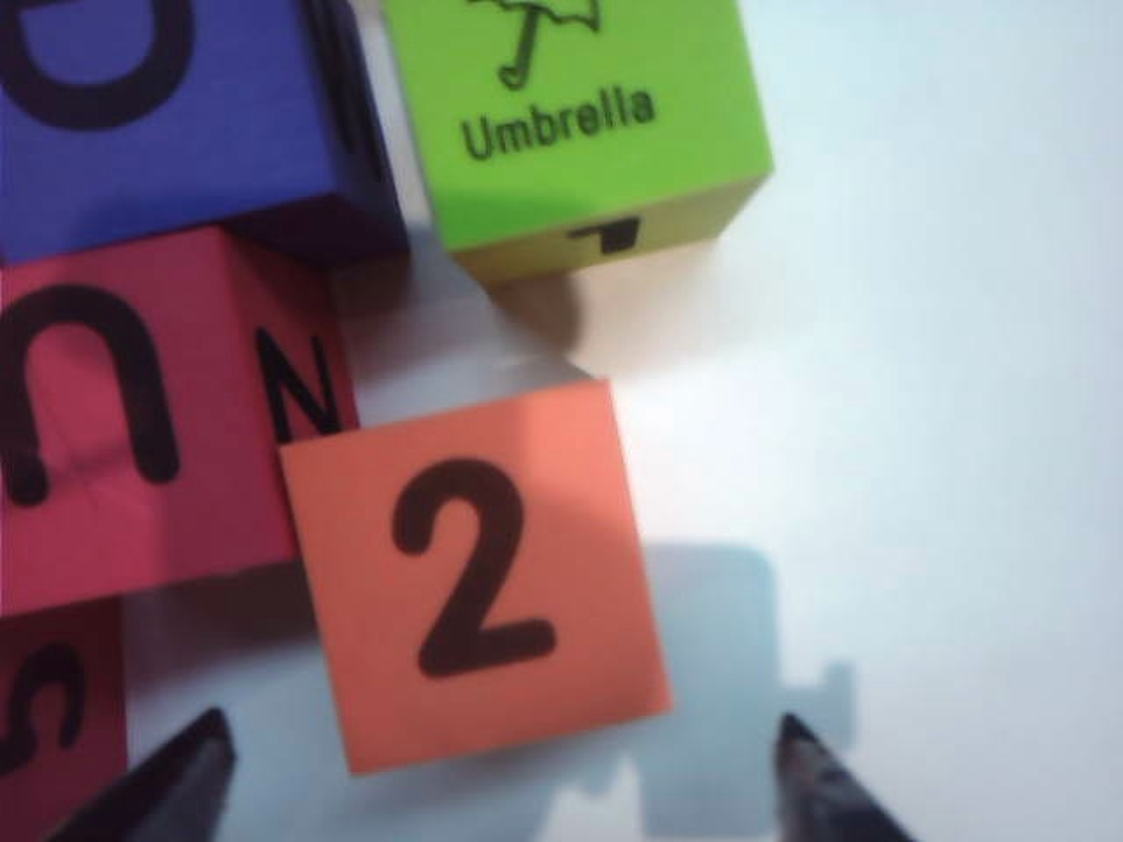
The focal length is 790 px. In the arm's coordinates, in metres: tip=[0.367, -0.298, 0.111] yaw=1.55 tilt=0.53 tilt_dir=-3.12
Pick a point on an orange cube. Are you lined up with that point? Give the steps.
Orange cube: at (476, 576)
Going straight down, the gripper lands at: (516, 684)
Error right in the image ≈ -0.007 m
Error up in the image ≈ 0.016 m
Image right, in the arm's axes = (cos(yaw), sin(yaw)) = (cos(1.55), sin(1.55)) = (0.021, 1.000)
Image up, in the arm's axes = (-sin(yaw), cos(yaw)) = (-1.000, 0.021)
Move = error right · image right + error up · image up = -0.007 · (0.021, 1.000) + 0.016 · (-1.000, 0.021) = (-0.016, -0.007) m
New position = tip + move = (0.367, -0.298) + (-0.016, -0.007) = (0.351, -0.305) m
Distance to move = √((-0.016)² + (-0.007)²) = 0.017 m
Lined up (within 0.02 m)? 0.017 < 0.02, so yes
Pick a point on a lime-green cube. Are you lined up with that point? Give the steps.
Lime-green cube: at (579, 132)
Going straight down, the gripper lands at: (516, 684)
Error right in the image ≈ 0.006 m
Error up in the image ≈ 0.081 m
Image right, in the arm's axes = (cos(yaw), sin(yaw)) = (cos(1.55), sin(1.55)) = (0.021, 1.000)
Image up, in the arm's axes = (-sin(yaw), cos(yaw)) = (-1.000, 0.021)
Move = error right · image right + error up · image up = 0.006 · (0.021, 1.000) + 0.081 · (-1.000, 0.021) = (-0.081, 0.008) m
New position = tip + move = (0.367, -0.298) + (-0.081, 0.008) = (0.286, -0.290) m
Distance to move = √((-0.081)² + 0.008²) = 0.081 m
Lined up (within 0.02 m)? 0.081 ≥ 0.02, so no
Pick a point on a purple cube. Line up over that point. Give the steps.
Purple cube: at (167, 114)
Going straight down, the gripper lands at: (516, 684)
Error right in the image ≈ -0.053 m
Error up in the image ≈ 0.081 m
Image right, in the arm's axes = (cos(yaw), sin(yaw)) = (cos(1.55), sin(1.55)) = (0.021, 1.000)
Image up, in the arm's axes = (-sin(yaw), cos(yaw)) = (-1.000, 0.021)
Move = error right · image right + error up · image up = -0.053 · (0.021, 1.000) + 0.081 · (-1.000, 0.021) = (-0.082, -0.051) m
New position = tip + move = (0.367, -0.298) + (-0.082, -0.051) = (0.285, -0.349) m
Distance to move = √((-0.082)² + (-0.051)²) = 0.097 m
Lined up before moving (within 0.02 m)? 0.097 ≥ 0.02, so no
